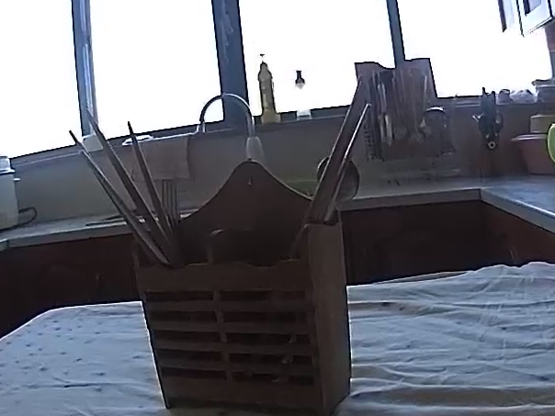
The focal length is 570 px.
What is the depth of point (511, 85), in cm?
201.1
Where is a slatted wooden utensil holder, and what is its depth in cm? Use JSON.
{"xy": [250, 328], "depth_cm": 39.9}
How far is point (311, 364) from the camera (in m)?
0.388
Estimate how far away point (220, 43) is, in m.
2.154
